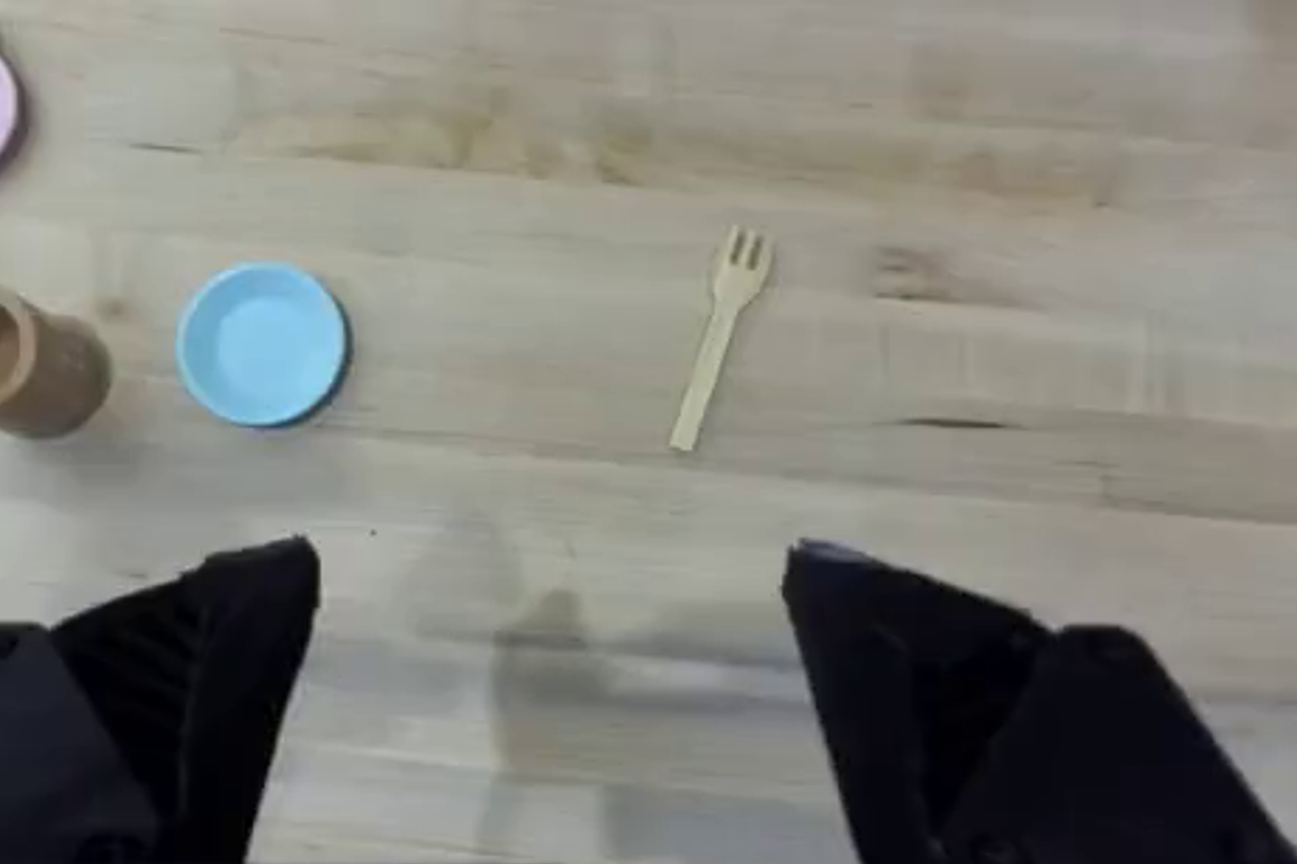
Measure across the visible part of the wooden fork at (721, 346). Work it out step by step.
True span ≈ 10.7 cm
Edge pixels: (695, 447), (751, 231)
Span in pixels = √((751 - 695)² + (447 - 231)²) = 223 px
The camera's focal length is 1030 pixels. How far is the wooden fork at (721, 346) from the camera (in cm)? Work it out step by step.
Depth = focal length × true span / span in pixels = 1030 × 10.7 / 223 = 49.4 cm
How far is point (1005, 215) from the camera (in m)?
0.491
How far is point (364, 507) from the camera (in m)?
0.481
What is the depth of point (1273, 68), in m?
0.497
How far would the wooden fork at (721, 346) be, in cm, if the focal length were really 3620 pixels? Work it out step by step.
Depth = focal length × true span / span in pixels = 3620 × 10.7 / 223 = 173.7 cm
